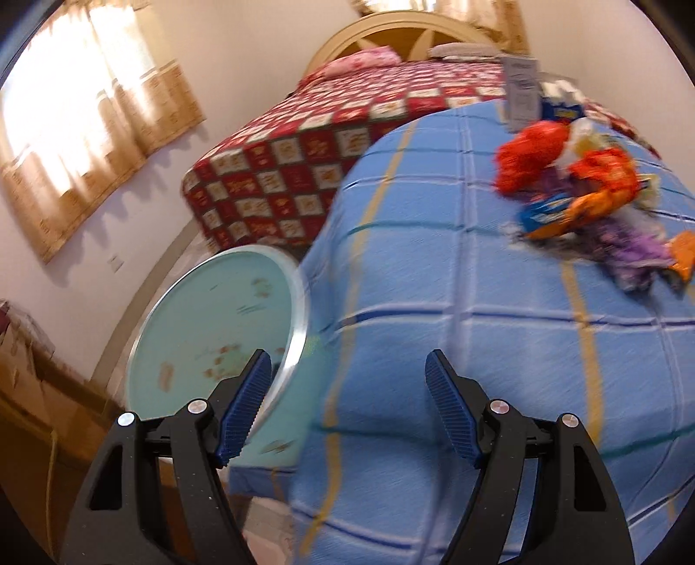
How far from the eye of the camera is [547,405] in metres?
0.090

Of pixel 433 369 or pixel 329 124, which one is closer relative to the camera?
pixel 433 369

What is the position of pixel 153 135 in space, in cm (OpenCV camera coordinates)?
(-119.5, -92.3, 112.9)

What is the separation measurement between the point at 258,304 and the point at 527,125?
1.525 ft

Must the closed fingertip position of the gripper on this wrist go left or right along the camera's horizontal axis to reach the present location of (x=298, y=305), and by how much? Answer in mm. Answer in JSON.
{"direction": "left", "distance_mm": 35}

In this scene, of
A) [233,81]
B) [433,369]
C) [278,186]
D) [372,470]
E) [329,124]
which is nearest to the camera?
[433,369]

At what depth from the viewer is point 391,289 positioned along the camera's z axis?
0.163 meters

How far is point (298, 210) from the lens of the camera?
845 millimetres

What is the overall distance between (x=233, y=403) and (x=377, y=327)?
9.9 centimetres

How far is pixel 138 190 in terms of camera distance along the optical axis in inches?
48.21

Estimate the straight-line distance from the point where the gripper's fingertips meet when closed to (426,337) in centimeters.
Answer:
4.3

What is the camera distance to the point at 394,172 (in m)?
0.260

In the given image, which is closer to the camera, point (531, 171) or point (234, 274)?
point (531, 171)

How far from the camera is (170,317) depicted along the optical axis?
267 millimetres

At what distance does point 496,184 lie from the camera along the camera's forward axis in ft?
0.695

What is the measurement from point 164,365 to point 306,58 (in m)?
2.766

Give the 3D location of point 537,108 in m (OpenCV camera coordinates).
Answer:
(0.277, -0.258, 0.250)

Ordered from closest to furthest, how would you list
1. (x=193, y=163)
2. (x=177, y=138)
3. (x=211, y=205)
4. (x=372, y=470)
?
(x=372, y=470)
(x=211, y=205)
(x=177, y=138)
(x=193, y=163)

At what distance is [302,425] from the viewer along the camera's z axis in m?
0.182

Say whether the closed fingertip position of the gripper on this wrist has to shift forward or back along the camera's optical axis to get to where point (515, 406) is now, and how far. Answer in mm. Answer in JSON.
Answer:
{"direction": "back", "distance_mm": 33}

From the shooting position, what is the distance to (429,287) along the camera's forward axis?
15.4 centimetres

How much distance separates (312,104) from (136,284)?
1424 mm

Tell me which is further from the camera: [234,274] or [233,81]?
[233,81]

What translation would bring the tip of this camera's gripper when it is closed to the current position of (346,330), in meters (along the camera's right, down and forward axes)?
(-0.001, -0.004, 0.053)

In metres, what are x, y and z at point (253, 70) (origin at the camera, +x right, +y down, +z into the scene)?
(-0.974, -2.217, 1.969)

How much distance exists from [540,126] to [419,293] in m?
0.178
